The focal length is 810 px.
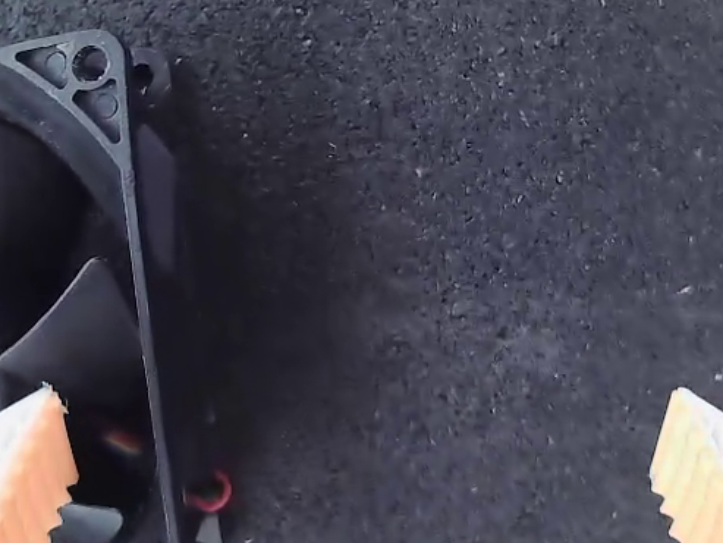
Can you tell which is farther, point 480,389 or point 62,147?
point 480,389

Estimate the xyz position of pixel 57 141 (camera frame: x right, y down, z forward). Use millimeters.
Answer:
(-41, -18, 100)

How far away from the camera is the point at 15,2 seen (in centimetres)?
12.2

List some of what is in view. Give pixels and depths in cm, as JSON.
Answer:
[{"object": "fan", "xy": [6, 317], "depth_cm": 10.5}]

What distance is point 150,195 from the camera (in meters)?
0.108

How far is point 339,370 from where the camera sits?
0.440ft

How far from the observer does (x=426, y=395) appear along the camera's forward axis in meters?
0.135

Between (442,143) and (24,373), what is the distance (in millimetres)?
74

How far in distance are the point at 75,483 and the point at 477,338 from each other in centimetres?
6.9

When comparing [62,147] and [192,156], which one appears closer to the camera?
[62,147]

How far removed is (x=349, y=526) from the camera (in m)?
0.140

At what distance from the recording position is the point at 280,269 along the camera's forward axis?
13.1cm

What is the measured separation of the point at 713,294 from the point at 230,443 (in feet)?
0.294

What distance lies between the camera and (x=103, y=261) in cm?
10.3

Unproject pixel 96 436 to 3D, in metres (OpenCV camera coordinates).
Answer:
(-0.039, 0.024, 0.112)

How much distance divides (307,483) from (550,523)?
0.046 m

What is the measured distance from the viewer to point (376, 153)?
0.128m
